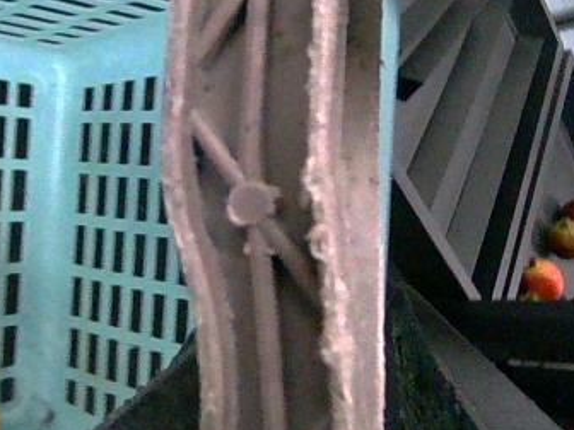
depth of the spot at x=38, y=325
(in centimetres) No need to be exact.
Approx. 37 cm.
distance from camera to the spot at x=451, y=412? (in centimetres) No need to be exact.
Approx. 8 cm.
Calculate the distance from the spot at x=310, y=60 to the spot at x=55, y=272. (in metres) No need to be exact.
Approx. 0.32 m.
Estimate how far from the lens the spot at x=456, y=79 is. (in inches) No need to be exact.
Approx. 40 in.
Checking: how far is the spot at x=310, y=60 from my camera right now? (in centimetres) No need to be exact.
Approx. 8 cm.
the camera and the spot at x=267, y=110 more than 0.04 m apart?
Yes.
